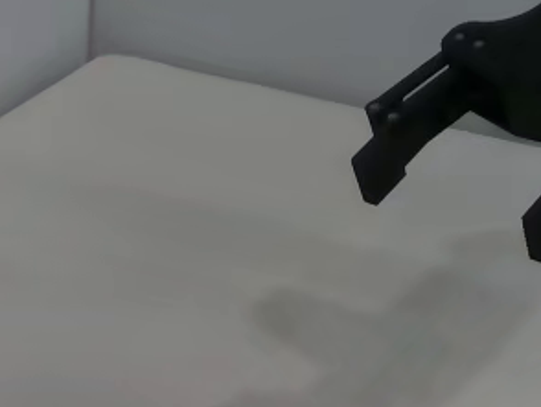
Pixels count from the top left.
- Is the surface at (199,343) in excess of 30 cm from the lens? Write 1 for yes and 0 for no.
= 1
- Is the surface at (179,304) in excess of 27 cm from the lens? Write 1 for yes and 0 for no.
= 1
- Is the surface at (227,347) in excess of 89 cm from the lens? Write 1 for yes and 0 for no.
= 0
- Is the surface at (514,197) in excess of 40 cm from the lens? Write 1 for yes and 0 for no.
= 1
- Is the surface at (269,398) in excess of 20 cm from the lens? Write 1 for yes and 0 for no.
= 1
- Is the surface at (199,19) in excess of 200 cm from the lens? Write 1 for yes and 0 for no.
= 0
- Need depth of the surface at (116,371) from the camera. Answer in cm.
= 52.9
